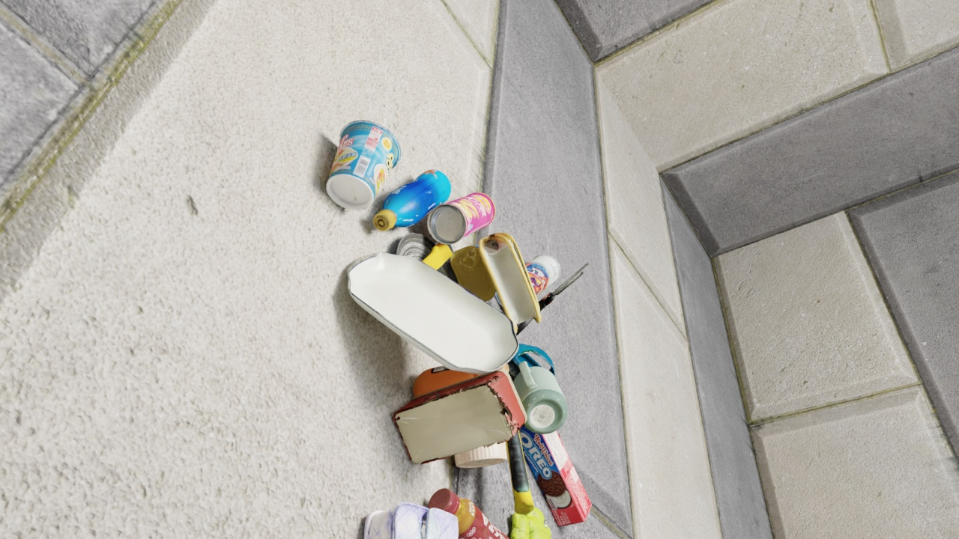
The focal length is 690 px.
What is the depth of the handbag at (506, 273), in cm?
121.0
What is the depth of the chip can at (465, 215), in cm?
123.3
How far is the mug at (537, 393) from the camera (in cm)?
116.1
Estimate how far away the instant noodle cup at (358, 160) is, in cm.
102.2
